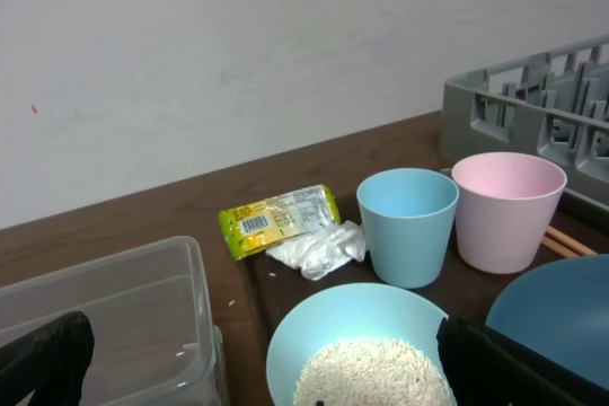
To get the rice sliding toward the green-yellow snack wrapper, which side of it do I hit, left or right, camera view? Right.
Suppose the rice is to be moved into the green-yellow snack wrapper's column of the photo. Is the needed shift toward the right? No.
